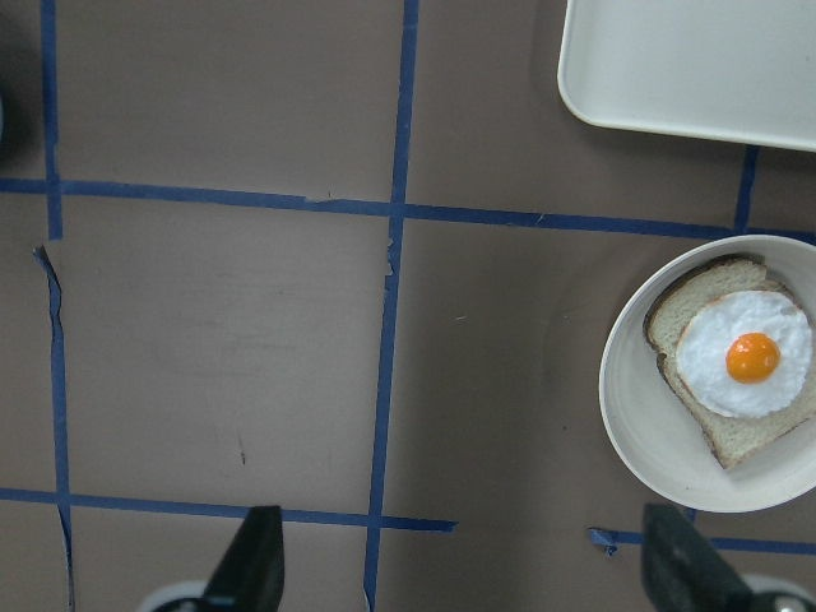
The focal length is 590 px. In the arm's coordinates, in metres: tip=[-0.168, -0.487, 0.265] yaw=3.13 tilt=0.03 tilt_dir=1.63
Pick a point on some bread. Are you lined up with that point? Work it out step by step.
Bread: pixel (735, 439)
Spot straight below the gripper: (430, 334)
Error right in the picture ~ 0.217 m
Error up in the picture ~ -0.077 m
Picture right, in the arm's axes = (cos(yaw), sin(yaw)) = (cos(3.13), sin(3.13)) = (-1.000, 0.012)
Picture up, in the arm's axes = (-sin(yaw), cos(yaw)) = (-0.012, -1.000)
Move = error right * picture right + error up * picture up = 0.217 * (-1.000, 0.012) + (-0.077) * (-0.012, -1.000) = (-0.216, 0.080) m
Target = tip + move = (-0.168, -0.487) + (-0.216, 0.080) = (-0.384, -0.407) m
Length of the move = sqrt((-0.216)**2 + 0.080**2) = 0.230 m
Lined up (within 0.02 m)? 0.230 >= 0.02, so no
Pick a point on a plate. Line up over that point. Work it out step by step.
Plate: pixel (655, 436)
Spot straight below the gripper: (430, 334)
Error right in the picture ~ 0.165 m
Error up in the picture ~ -0.079 m
Picture right, in the arm's axes = (cos(yaw), sin(yaw)) = (cos(3.13), sin(3.13)) = (-1.000, 0.012)
Picture up, in the arm's axes = (-sin(yaw), cos(yaw)) = (-0.012, -1.000)
Move = error right * picture right + error up * picture up = 0.165 * (-1.000, 0.012) + (-0.079) * (-0.012, -1.000) = (-0.164, 0.081) m
Target = tip + move = (-0.168, -0.487) + (-0.164, 0.081) = (-0.332, -0.406) m
Length of the move = sqrt((-0.164)**2 + 0.081**2) = 0.183 m
Lined up to begin with (within 0.02 m)? 0.183 >= 0.02, so no
